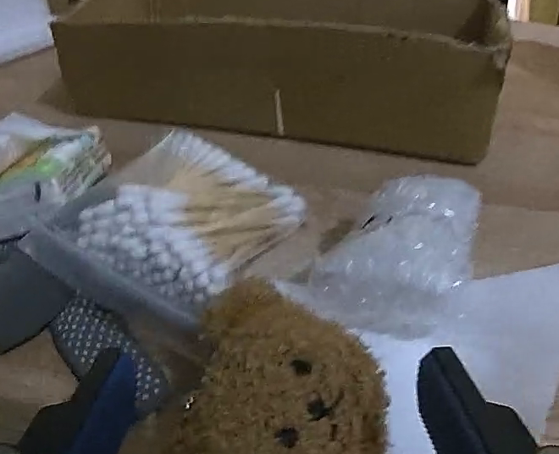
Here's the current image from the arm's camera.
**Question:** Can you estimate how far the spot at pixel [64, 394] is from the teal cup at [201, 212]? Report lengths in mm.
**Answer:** I don't see the teal cup anywhere in the frame.

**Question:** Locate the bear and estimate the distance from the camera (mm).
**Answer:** [285, 418], 115 millimeters

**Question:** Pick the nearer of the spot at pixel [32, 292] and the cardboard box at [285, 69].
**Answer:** The spot at pixel [32, 292] is nearer the lens.

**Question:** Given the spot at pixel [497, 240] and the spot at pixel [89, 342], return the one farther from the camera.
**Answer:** The spot at pixel [497, 240] is farther.

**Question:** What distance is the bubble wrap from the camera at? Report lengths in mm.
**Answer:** The camera is 161 millimeters from the bubble wrap.

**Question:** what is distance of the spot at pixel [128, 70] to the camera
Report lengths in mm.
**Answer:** 279 millimeters.

